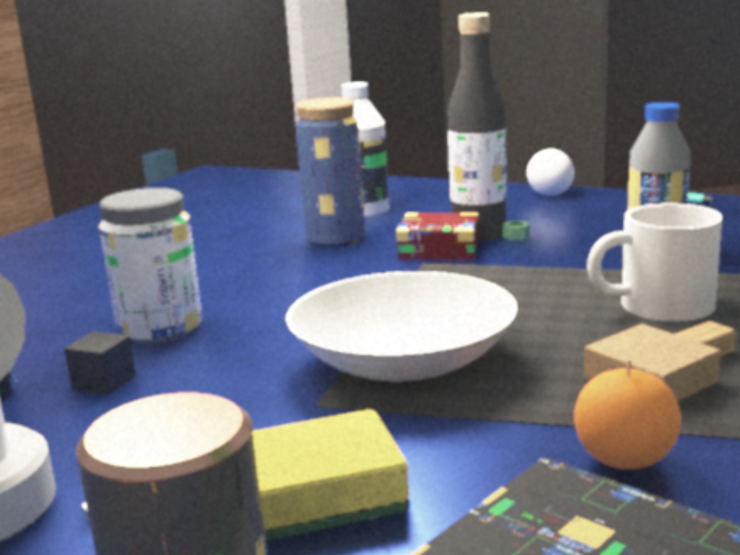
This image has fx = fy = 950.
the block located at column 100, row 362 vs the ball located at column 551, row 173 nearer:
The block
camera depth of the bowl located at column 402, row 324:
0.779m
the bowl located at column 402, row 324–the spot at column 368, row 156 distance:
0.391m
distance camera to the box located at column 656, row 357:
0.645m
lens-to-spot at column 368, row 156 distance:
1.125m
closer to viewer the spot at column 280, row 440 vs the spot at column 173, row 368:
The spot at column 280, row 440
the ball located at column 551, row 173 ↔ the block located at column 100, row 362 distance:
0.641m
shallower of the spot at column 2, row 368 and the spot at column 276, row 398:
The spot at column 2, row 368
